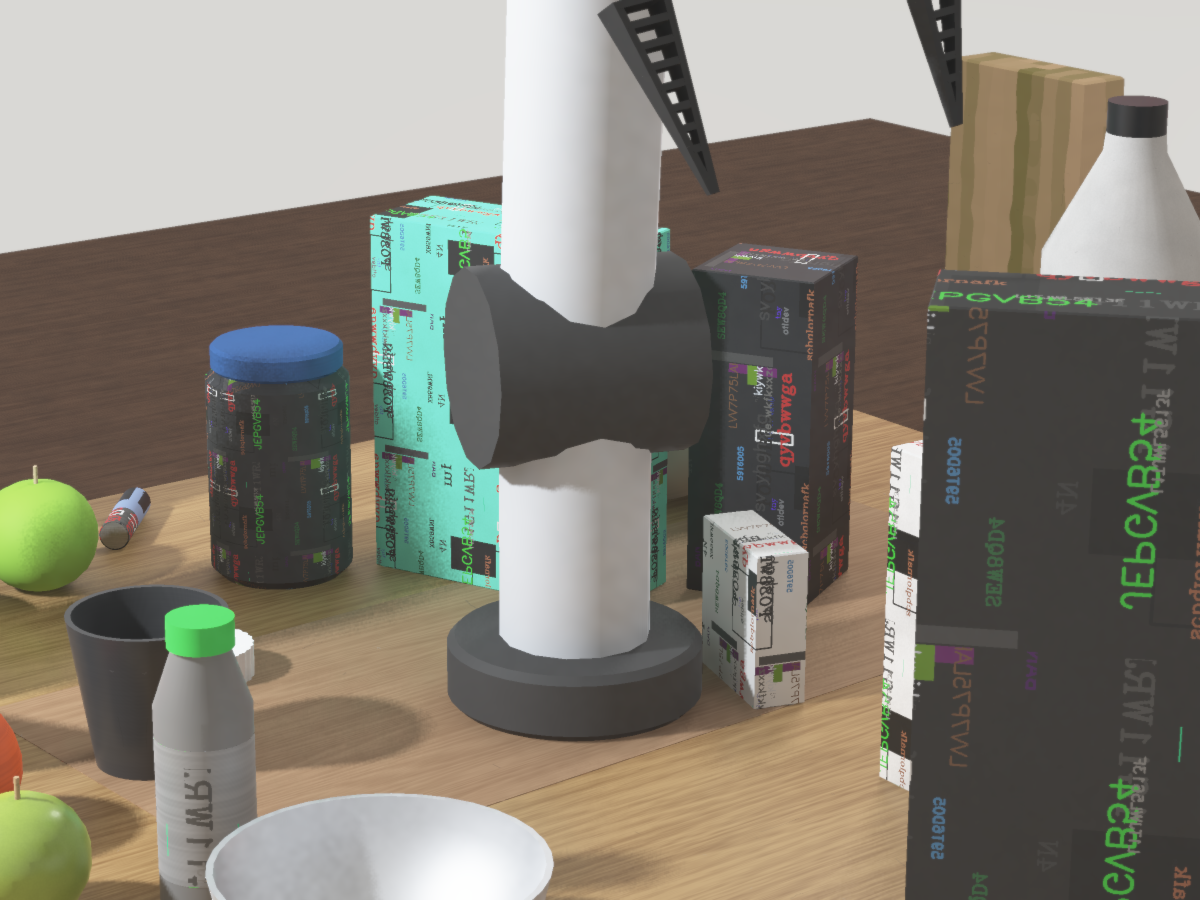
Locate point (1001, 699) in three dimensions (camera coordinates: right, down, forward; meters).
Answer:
(0.158, 0.098, 1.177)

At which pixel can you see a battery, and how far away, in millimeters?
[124,518], 1785 millimeters

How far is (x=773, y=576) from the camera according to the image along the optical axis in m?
1.53

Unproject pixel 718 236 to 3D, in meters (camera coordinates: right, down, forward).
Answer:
(0.262, -0.471, 6.615)

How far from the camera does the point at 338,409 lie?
1.70 metres

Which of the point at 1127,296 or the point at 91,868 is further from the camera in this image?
the point at 91,868

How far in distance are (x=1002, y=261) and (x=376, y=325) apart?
11.154 feet

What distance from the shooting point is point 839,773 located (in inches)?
57.92

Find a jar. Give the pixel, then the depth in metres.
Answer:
(279, 457), 1.688 metres

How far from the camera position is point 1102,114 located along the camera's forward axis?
190.25 inches

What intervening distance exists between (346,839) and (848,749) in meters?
0.30

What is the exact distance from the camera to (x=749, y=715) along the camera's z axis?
1.54 metres

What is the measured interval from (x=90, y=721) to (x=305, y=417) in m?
0.28

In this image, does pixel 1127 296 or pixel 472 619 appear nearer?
pixel 1127 296

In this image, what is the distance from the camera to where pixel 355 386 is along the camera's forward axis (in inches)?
215.07

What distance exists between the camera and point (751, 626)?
1539 mm

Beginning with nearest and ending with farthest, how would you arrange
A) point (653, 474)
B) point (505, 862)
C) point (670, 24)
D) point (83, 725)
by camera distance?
point (670, 24)
point (505, 862)
point (83, 725)
point (653, 474)

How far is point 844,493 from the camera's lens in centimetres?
172.9

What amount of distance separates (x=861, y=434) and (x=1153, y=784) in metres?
0.85
